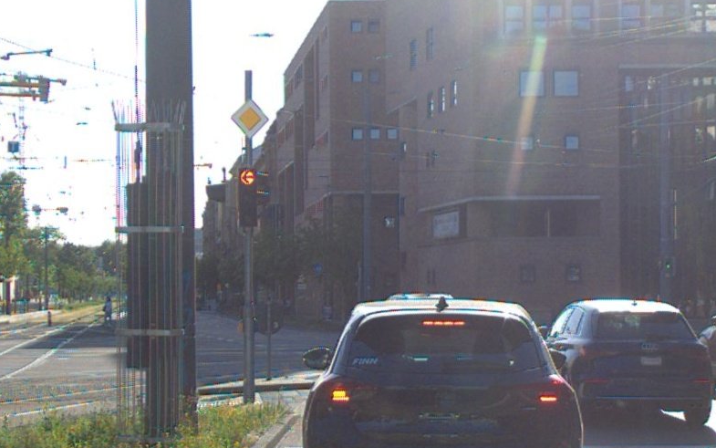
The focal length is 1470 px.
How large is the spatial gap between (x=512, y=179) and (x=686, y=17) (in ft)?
40.5

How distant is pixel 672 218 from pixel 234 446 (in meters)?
58.2

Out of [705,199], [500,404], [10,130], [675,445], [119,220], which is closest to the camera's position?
[500,404]

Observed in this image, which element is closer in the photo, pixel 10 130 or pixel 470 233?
pixel 10 130

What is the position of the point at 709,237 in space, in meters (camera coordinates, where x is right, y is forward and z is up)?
(18.17, 75.14, -0.66)

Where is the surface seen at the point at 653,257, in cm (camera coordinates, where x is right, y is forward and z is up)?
(1554, 7664, -166)

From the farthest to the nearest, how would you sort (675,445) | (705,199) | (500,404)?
1. (705,199)
2. (675,445)
3. (500,404)

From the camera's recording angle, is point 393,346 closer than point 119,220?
Yes

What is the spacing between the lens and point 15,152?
42779 mm

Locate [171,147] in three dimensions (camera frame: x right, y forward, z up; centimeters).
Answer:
(-172, 1388, 67)

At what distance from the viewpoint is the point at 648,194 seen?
76.7 meters

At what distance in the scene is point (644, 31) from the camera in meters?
77.5

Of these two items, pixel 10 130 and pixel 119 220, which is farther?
pixel 10 130

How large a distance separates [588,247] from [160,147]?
64.8 meters

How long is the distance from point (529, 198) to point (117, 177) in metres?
64.9

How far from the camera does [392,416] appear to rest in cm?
846

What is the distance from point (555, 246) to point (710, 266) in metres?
8.13

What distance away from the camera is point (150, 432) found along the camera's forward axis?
13.8 m

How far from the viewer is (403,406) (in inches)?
331

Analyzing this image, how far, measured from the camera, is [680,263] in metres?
75.6

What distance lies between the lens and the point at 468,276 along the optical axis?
78.9 metres

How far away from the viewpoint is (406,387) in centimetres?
844

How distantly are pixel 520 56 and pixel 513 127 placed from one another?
3.63 m
